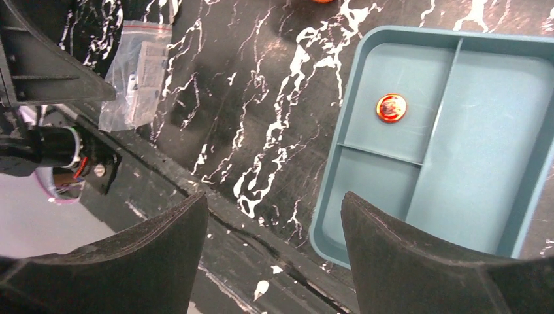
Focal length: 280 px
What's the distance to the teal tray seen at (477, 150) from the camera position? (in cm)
23.7 centimetres
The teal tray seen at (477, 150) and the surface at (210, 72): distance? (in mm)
293 millimetres
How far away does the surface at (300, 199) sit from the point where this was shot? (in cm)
30.5 centimetres
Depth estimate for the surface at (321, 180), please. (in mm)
295 millimetres
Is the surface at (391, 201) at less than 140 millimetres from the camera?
nope
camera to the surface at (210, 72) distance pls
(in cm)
34.9 centimetres
